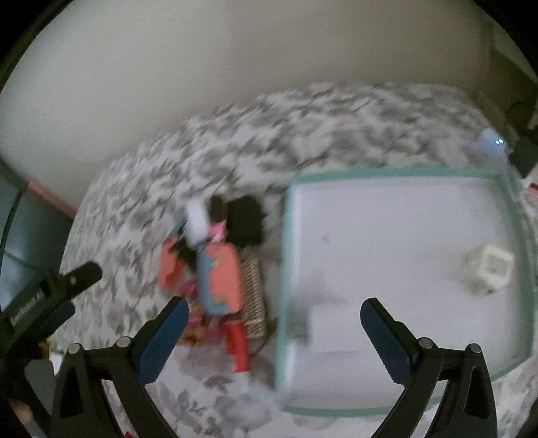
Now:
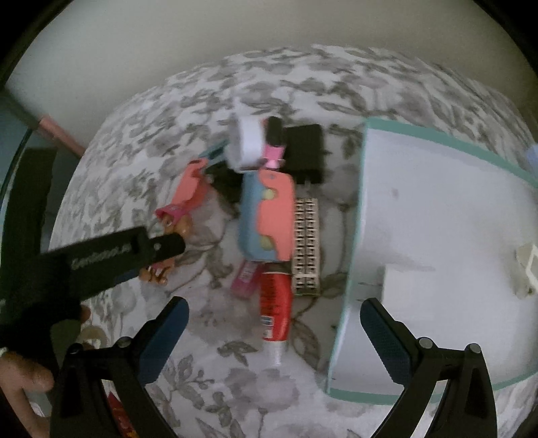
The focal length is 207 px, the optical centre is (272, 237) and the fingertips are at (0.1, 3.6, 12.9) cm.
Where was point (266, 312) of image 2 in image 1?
[230, 352]
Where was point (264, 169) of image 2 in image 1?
[210, 245]
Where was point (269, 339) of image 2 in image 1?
[236, 371]
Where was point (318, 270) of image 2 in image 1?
[264, 316]
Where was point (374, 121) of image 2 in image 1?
[298, 179]
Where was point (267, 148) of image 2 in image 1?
[212, 225]
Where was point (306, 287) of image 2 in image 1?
[256, 330]
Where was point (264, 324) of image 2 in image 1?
[231, 361]
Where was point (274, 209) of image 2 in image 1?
[221, 274]
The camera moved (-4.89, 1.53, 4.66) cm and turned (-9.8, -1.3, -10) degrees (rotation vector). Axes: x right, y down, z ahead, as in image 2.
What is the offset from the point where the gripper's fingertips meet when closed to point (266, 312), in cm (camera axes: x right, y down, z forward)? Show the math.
Match in image 1: (230, 352)
Lens distortion: too large to triangulate
Estimated depth ~ 14.5 cm
Right of the camera ~ -0.5 cm
Down from the camera ~ 5.5 cm
Offset = (right, down, depth) - fingertips = (-0.5, 5.5, 14.5) - (0.1, 3.6, 12.9) = (-0.6, 1.9, 1.6) cm
Between the fingers? no
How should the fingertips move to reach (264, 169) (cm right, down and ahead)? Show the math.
Match in image 1: (210, 245)
Lens distortion: small
Corrected for the turn = (210, 245) rotated by (9.8, 1.3, 10) degrees = (217, 199)
Disparity in x = 217 - 264 = -47 px
Pixels from centre = 217 - 272 = -55 px
Depth = (focal length * move right - pixels from centre * move ahead) / disparity = (207 * (-4.89) - (-55) * 4.66) / (-47) = (-1012.23 - (-256.3)) / (-47) = -755.93 / (-47) = 16.1 cm
Right of the camera ~ -0.7 cm
Down from the camera ~ -5.4 cm
Offset = (right, down, depth) - fingertips = (-0.7, -5.4, 16.1) - (0.1, 3.6, 12.9) = (-0.8, -9.0, 3.2) cm
Between the fingers? no
